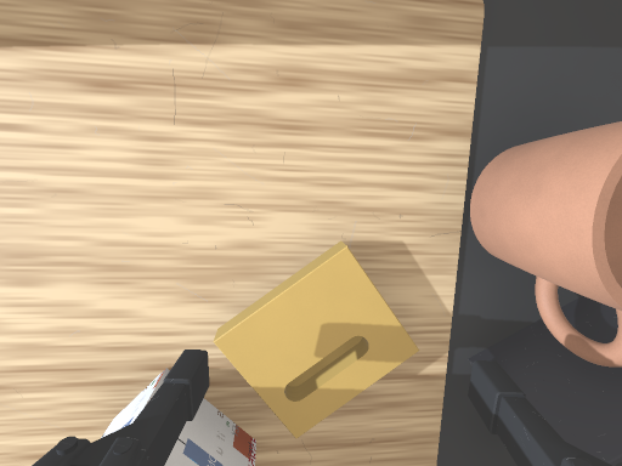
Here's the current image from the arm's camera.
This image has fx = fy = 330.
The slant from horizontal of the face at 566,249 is 89 degrees.
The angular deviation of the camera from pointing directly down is 11 degrees.
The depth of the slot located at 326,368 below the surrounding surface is 13 millimetres.
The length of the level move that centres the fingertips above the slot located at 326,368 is 19 millimetres.
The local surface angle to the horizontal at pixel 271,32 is 0 degrees.
